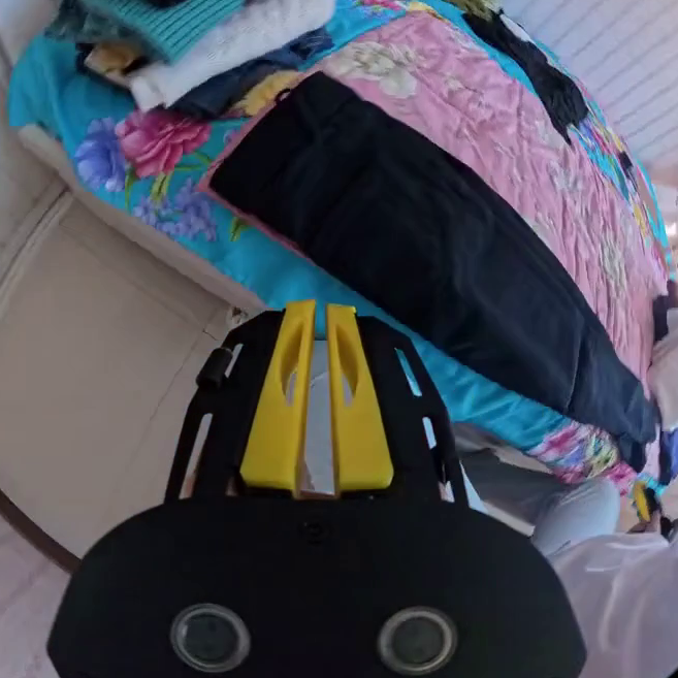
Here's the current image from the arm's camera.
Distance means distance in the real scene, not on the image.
[request] Report the point-to-point distance between the spot at pixel x=473, y=273 and the spot at pixel x=168, y=74. No need to be exact.
[reply] That's roughly 50 cm.
[request] Report the point-to-point distance between the spot at pixel x=173, y=352 and the spot at pixel x=254, y=276. No need to be exact.
[reply] That's roughly 74 cm.
[request] Report the point-to-point distance between the spot at pixel x=544, y=309 and the spot at pixel x=567, y=429. No need to be exact.
[reply] That's roughly 31 cm.
[request] The spot at pixel x=567, y=429 closer than the spot at pixel x=168, y=74?
[reply] no
